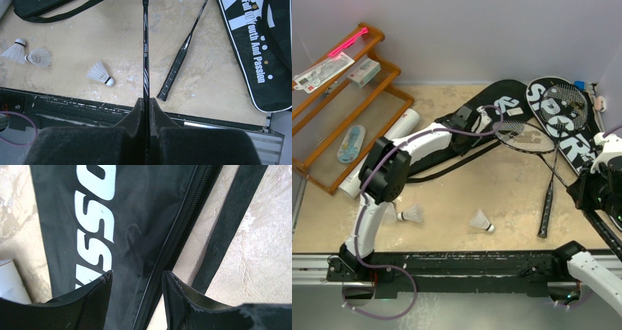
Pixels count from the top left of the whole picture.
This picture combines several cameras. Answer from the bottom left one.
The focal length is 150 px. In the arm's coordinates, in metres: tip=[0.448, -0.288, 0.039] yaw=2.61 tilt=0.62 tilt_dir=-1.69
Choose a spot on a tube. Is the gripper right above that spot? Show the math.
Tube: pixel (10, 283)
Going straight down, the gripper lands at: (144, 268)
Offset right in the image ≈ -0.189 m
Offset up in the image ≈ -0.038 m
Image right, in the arm's axes = (cos(yaw), sin(yaw)) = (cos(2.61), sin(2.61)) = (-0.862, 0.507)
Image up, in the arm's axes = (-sin(yaw), cos(yaw)) = (-0.507, -0.862)
Move = offset right · image right + offset up · image up = -0.189 · (-0.862, 0.507) + (-0.038) · (-0.507, -0.862) = (0.182, -0.063) m
New position = tip + move = (0.448, -0.288) + (0.182, -0.063) = (0.630, -0.351) m
Distance to move = √(0.182² + (-0.063)²) = 0.193 m
Lined up (within 0.02 m)? 0.193 ≥ 0.02, so no
